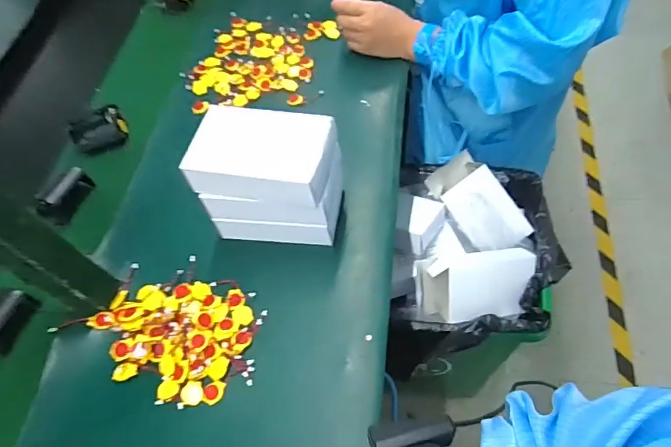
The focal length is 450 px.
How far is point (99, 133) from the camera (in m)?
0.63
